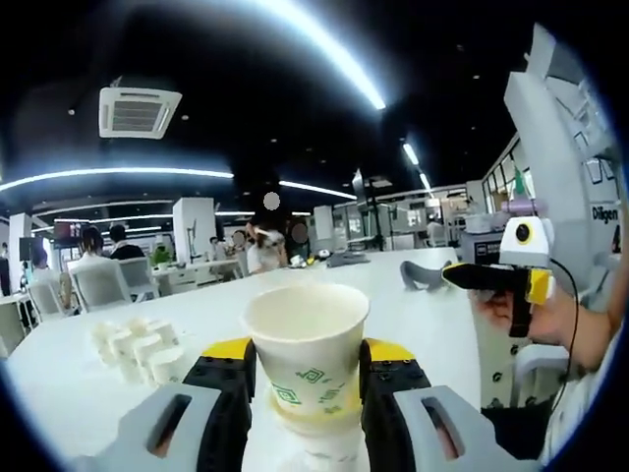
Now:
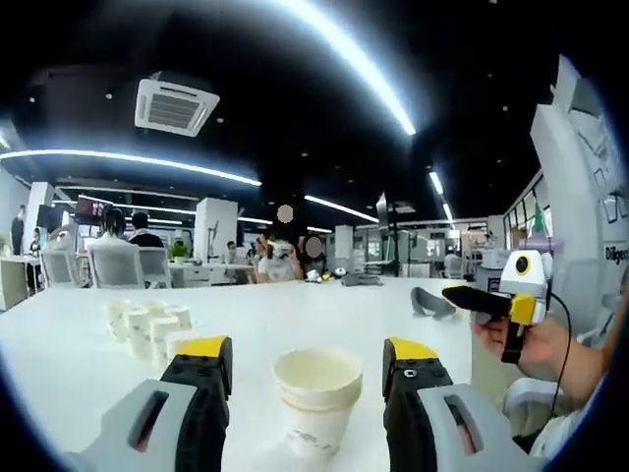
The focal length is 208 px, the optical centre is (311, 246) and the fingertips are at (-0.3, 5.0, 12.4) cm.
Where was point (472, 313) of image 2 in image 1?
[475, 291]
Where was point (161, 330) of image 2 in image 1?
[145, 353]
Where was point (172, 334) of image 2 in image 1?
[156, 355]
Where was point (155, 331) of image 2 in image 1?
[140, 354]
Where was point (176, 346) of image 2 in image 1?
[162, 369]
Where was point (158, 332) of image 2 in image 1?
[142, 355]
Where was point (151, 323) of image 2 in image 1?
[135, 345]
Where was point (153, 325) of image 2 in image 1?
[137, 348]
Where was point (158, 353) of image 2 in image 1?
[147, 376]
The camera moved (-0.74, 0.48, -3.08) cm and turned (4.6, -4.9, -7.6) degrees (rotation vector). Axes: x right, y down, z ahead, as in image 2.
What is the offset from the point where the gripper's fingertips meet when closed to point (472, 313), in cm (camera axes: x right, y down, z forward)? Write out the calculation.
Match in image 1: (475, 291)
Lens distortion: too large to triangulate
Depth ≈ 18.8 cm
Right of the camera ≈ 19.6 cm
Down from the camera ≈ 8.2 cm
From the fingertips = (right, down, depth) − fingertips = (19.6, 8.2, 18.8) − (-0.3, 5.0, 12.4) = (19.9, 3.2, 6.4) cm
Is that point where the fingertips would close? no
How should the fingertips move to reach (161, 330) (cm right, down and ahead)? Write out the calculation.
Match in image 1: (145, 353)
Lens distortion: too large to triangulate
Depth ≈ 22.6 cm
Right of the camera ≈ -21.8 cm
Down from the camera ≈ 12.3 cm
From the fingertips = (right, down, depth) − fingertips = (-21.8, 12.3, 22.6) − (-0.3, 5.0, 12.4) = (-21.5, 7.3, 10.2) cm
Is that point where the fingertips would close? no
